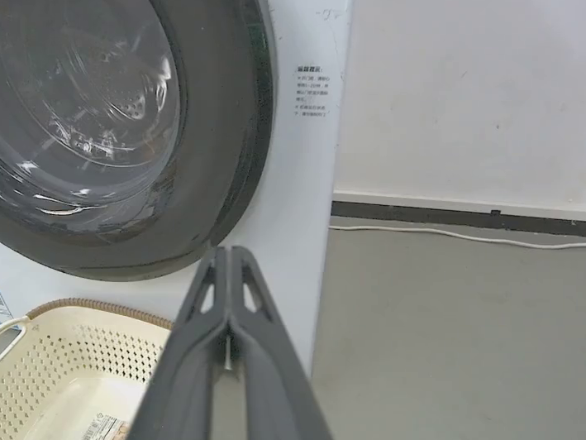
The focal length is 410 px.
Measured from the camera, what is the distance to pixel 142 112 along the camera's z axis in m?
0.45

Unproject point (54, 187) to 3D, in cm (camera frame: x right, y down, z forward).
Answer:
(-31.8, -4.5, 49.9)

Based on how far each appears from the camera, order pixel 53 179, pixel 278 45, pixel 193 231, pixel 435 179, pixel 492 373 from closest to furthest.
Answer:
1. pixel 278 45
2. pixel 193 231
3. pixel 53 179
4. pixel 492 373
5. pixel 435 179

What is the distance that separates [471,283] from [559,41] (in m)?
0.49

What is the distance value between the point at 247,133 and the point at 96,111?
22.0 cm

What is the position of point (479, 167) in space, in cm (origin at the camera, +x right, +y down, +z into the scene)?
(40.7, -11.5, 98.2)

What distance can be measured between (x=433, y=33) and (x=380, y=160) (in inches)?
10.92

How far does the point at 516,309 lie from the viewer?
841mm

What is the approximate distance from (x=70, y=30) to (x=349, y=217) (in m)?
0.80

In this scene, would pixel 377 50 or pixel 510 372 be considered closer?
pixel 510 372

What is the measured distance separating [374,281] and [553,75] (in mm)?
528

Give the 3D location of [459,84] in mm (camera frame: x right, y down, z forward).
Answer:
(333, -274, 899)

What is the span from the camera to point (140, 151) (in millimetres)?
473

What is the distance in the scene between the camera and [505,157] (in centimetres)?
96.6

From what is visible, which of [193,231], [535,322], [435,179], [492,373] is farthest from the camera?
[435,179]

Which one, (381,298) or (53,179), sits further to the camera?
(381,298)

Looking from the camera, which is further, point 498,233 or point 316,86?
point 498,233

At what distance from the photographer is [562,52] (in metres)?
0.86

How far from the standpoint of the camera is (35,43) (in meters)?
0.42

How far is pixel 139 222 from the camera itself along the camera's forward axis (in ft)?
1.47

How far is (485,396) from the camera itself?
0.68 metres

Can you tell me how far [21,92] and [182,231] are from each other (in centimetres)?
27.3

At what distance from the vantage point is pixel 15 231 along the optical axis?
47.5cm
